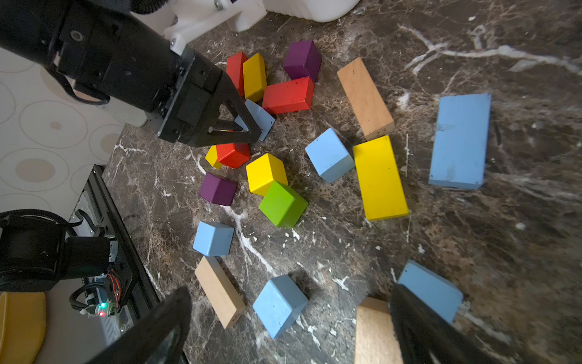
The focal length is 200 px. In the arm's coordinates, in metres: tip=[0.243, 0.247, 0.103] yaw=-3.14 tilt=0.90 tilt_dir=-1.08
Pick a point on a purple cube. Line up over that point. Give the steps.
Purple cube: pixel (302, 65)
Spot straight below the gripper: (347, 275)
Error right in the picture ≈ -0.024 m
Error up in the picture ≈ 0.191 m
Picture right, in the arm's axes = (cos(yaw), sin(yaw)) = (cos(-3.14), sin(-3.14)) = (-1.000, -0.002)
Picture up, in the arm's axes = (-sin(yaw), cos(yaw)) = (0.002, -1.000)
Move = error right × picture right + error up × picture up = -0.024 × (-1.000, -0.002) + 0.191 × (0.002, -1.000) = (0.024, -0.191) m
Goal = tip + move = (0.243, 0.247) + (0.024, -0.191) = (0.267, 0.056) m
Distance to move = √(0.024² + (-0.191)²) = 0.193 m
Lined up before the move (within 0.02 m)? 0.193 ≥ 0.02, so no
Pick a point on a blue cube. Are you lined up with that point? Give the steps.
Blue cube: pixel (279, 304)
Spot straight below the gripper: (347, 275)
Error right in the picture ≈ -0.048 m
Error up in the picture ≈ -0.020 m
Picture right, in the arm's axes = (cos(yaw), sin(yaw)) = (cos(-3.14), sin(-3.14)) = (-1.000, -0.002)
Picture up, in the arm's axes = (-sin(yaw), cos(yaw)) = (0.002, -1.000)
Move = error right × picture right + error up × picture up = -0.048 × (-1.000, -0.002) + (-0.020) × (0.002, -1.000) = (0.048, 0.020) m
Goal = tip + move = (0.243, 0.247) + (0.048, 0.020) = (0.291, 0.267) m
Distance to move = √(0.048² + 0.020²) = 0.052 m
Lined up (within 0.02 m)? 0.052 ≥ 0.02, so no
